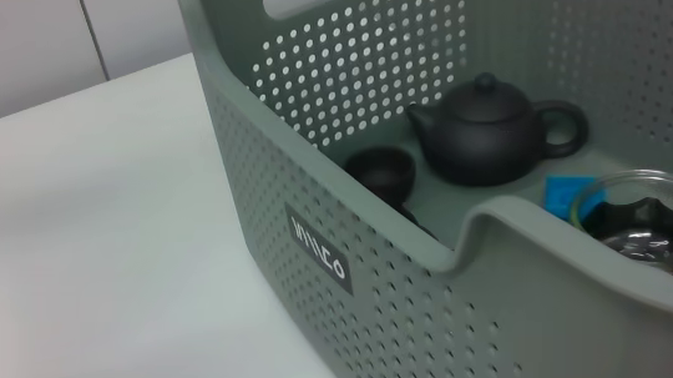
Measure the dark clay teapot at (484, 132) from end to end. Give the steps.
Physical span ≈ 9.4 cm
Edge pixels: (426, 159), (557, 101)
Span in pixels = √((557 - 426)² + (159 - 101)²) = 143 px
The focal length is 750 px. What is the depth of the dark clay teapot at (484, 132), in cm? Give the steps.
Distance from the camera = focal length · physical span / span in pixels = 750 · 9.4 / 143 = 49.3 cm
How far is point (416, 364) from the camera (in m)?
0.290
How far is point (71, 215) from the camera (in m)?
0.566
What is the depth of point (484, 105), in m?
0.488
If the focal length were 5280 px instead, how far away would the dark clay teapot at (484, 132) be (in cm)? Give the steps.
Distance from the camera = focal length · physical span / span in pixels = 5280 · 9.4 / 143 = 347.1 cm
